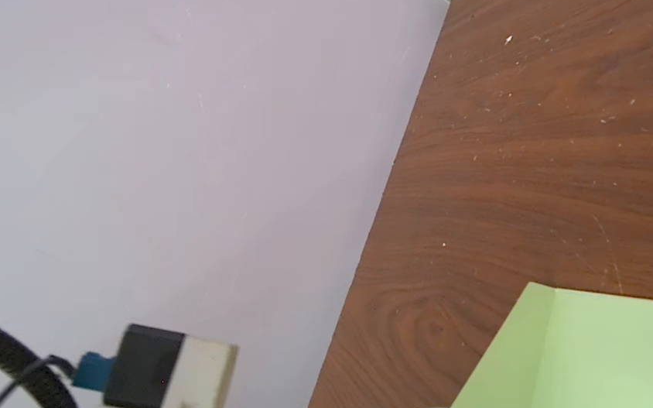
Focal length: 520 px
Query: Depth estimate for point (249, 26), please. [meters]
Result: From the lens, point (249, 26) is about 0.605 meters away.
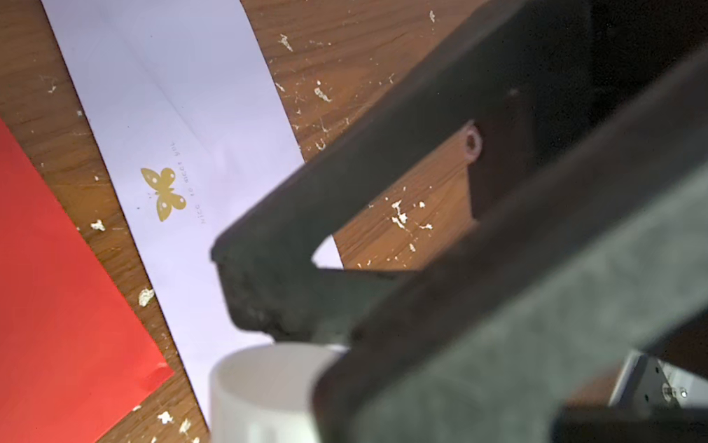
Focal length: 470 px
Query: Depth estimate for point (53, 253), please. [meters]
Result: From the lens, point (53, 253) is about 0.181 meters away.
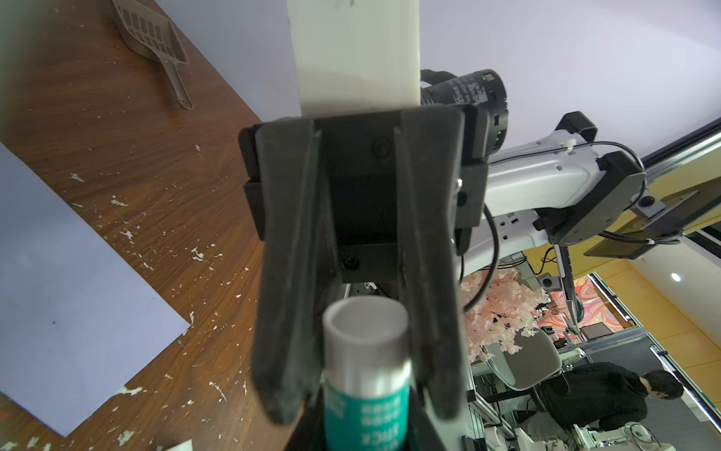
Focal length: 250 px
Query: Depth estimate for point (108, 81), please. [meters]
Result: From the lens, point (108, 81) is about 0.326 meters away.
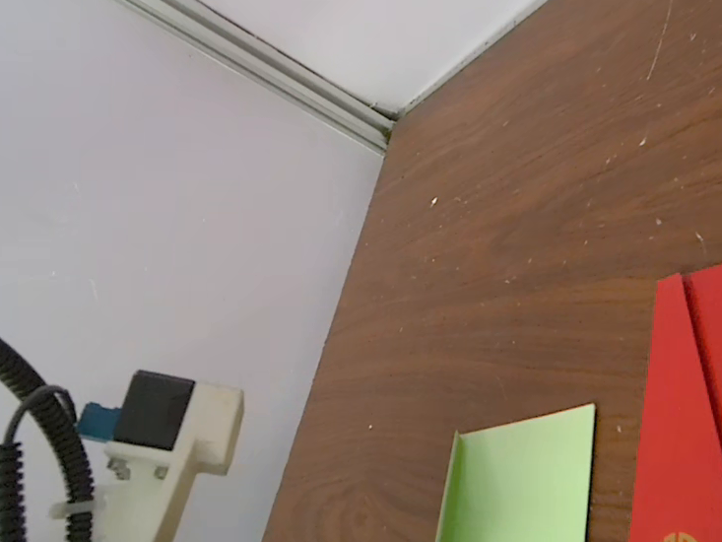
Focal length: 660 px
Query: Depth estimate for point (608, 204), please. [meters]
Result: From the lens, point (608, 204) is about 0.362 meters away.
